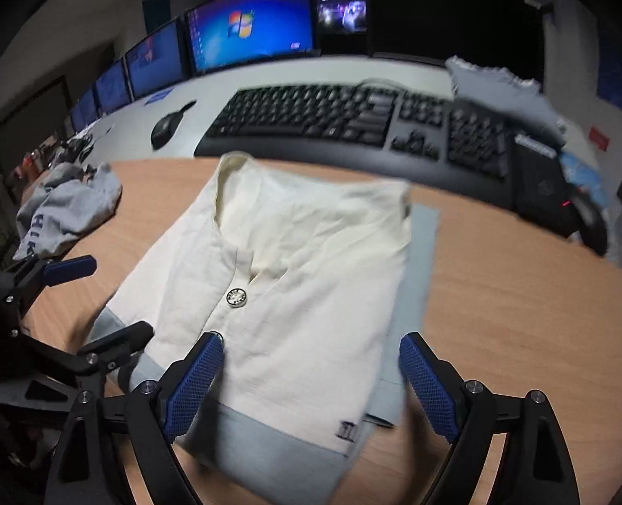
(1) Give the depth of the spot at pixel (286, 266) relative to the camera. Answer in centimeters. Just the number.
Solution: 14.5
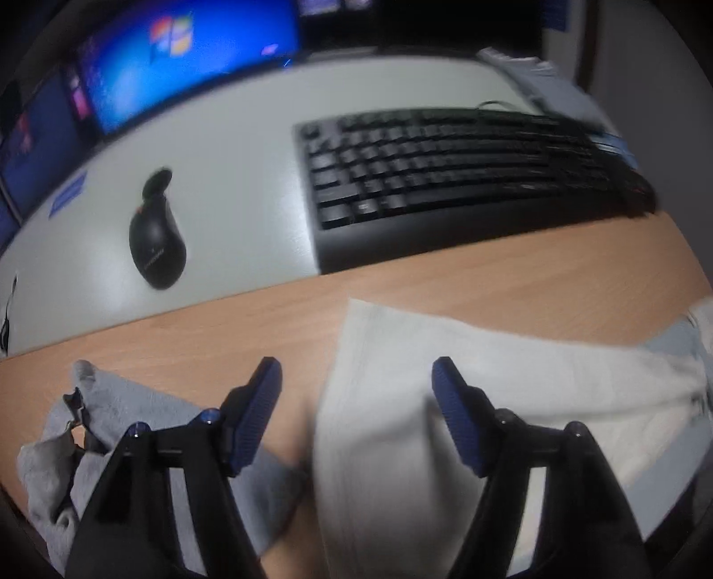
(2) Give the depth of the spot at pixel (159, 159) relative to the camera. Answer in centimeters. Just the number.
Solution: 27.7
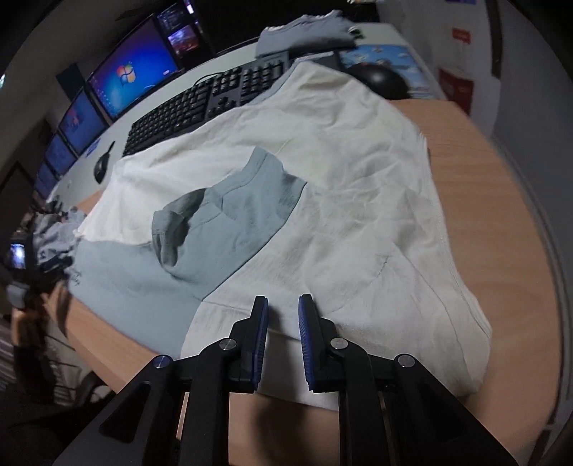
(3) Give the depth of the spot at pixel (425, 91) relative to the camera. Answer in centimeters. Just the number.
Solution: 21.9
